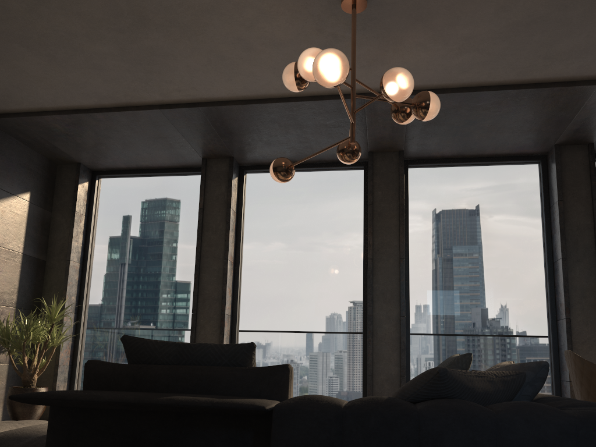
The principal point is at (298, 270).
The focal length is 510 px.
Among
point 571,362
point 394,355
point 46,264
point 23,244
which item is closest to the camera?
point 571,362

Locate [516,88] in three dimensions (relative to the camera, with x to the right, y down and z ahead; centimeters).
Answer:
(183, -152, 431)

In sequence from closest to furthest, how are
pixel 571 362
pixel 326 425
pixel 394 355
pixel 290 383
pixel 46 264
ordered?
pixel 326 425 < pixel 290 383 < pixel 571 362 < pixel 394 355 < pixel 46 264

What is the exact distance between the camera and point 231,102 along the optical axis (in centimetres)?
472

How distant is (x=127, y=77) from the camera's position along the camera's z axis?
4389 mm

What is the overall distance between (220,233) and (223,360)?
4046mm

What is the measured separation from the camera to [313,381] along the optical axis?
558 cm

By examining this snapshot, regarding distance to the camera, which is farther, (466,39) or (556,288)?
(556,288)

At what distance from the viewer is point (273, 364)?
569 centimetres

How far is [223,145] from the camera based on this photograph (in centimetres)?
560

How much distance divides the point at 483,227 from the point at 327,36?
2848 mm

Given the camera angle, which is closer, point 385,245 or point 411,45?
point 411,45

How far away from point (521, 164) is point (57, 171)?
5432mm

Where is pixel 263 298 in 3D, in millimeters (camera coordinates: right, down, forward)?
(-387, 314, 5842)

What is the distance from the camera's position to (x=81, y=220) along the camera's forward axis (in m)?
6.21

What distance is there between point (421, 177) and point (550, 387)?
8.49ft

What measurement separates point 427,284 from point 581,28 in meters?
2.77

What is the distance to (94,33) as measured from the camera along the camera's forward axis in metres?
3.81

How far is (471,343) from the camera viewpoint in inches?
212

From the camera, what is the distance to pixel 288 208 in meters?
5.99

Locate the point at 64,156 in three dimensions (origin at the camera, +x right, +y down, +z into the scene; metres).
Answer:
(-2.73, -1.34, 6.02)

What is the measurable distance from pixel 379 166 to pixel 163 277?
111 inches
